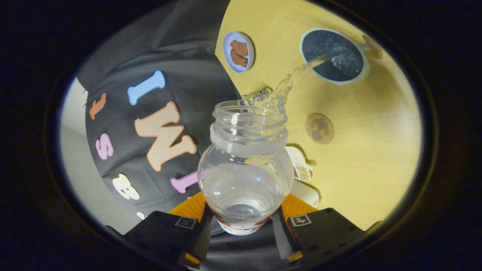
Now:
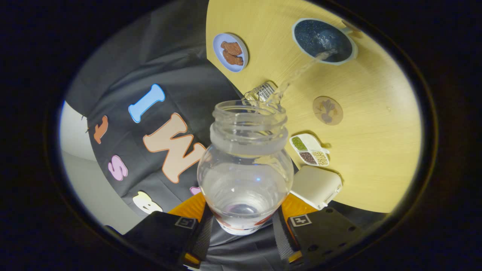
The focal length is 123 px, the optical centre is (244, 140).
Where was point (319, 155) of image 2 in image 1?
[302, 170]
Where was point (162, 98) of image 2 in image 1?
[161, 85]
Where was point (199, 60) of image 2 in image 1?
[206, 54]
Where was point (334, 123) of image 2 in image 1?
[323, 142]
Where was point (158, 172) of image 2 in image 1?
[142, 157]
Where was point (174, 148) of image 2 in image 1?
[162, 136]
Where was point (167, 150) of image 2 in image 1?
[155, 137]
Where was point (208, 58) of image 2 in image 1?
[216, 54]
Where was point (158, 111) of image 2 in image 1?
[155, 97]
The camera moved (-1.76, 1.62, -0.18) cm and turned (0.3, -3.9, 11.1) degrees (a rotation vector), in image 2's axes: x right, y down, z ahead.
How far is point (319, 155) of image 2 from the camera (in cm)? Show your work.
Same point in image 1: (302, 170)
Lens distortion: too large to triangulate
Estimated depth ~ 35.2 cm
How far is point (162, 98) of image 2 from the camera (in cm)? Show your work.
Same point in image 1: (161, 85)
Lens distortion: too large to triangulate
Estimated depth ~ 56.8 cm
